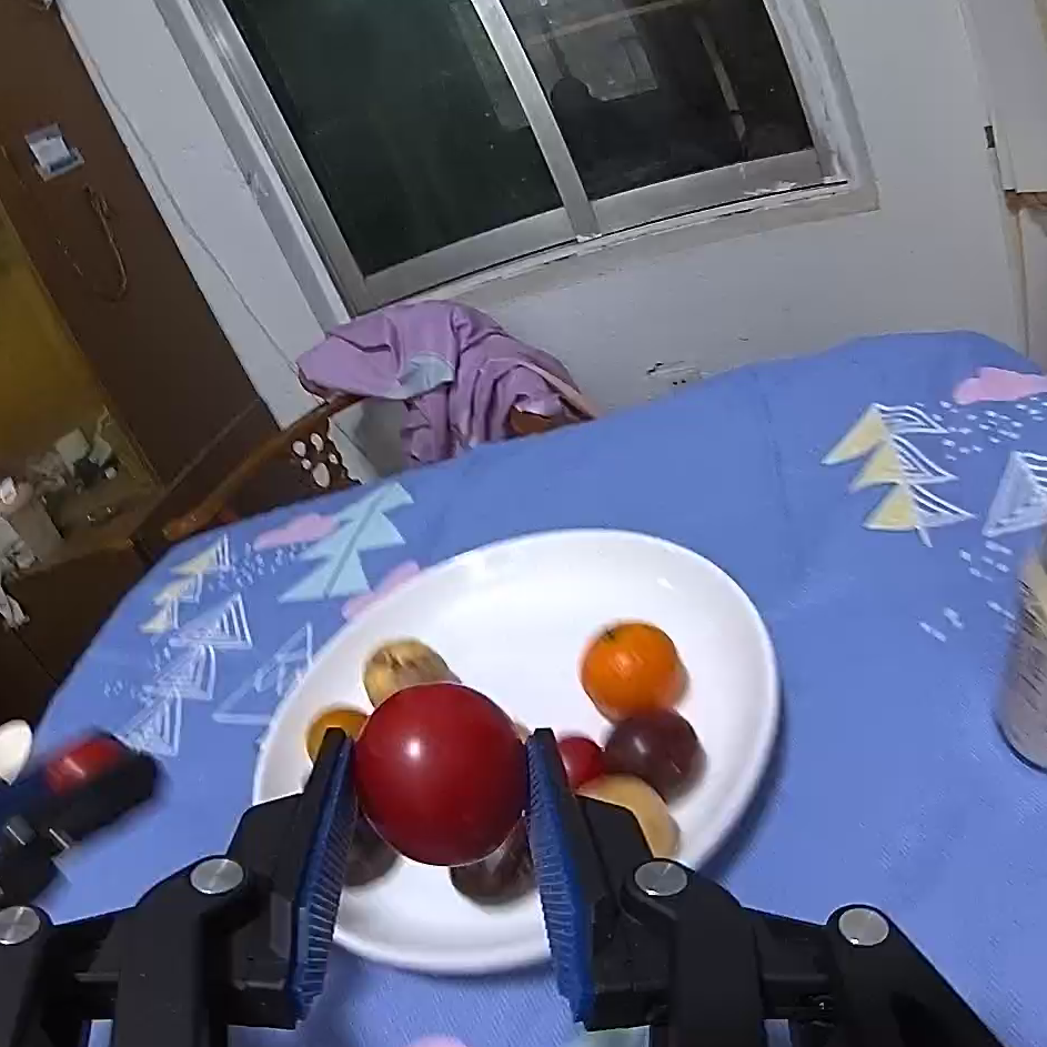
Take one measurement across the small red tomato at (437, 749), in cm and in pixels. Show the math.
Actual size ≈ 3.3 cm
Edges: (433, 682), (446, 866)
Apparent size = √((446 − 433)² + (866 − 682)²) = 184 px
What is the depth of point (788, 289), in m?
1.113
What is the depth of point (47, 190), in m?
0.974
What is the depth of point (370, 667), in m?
0.358
